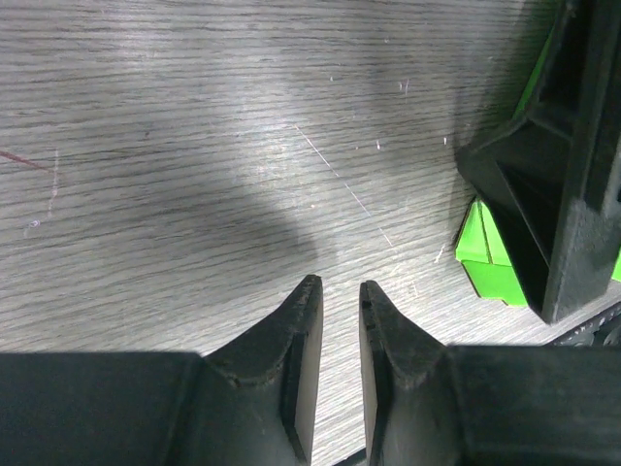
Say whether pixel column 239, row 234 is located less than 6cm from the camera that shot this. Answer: No
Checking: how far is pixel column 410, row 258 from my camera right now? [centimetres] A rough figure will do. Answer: 19cm
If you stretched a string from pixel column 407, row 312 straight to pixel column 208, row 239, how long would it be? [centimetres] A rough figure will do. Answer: 11cm
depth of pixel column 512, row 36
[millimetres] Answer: 164mm
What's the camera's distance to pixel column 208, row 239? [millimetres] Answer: 137mm
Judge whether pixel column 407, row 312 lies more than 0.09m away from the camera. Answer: Yes
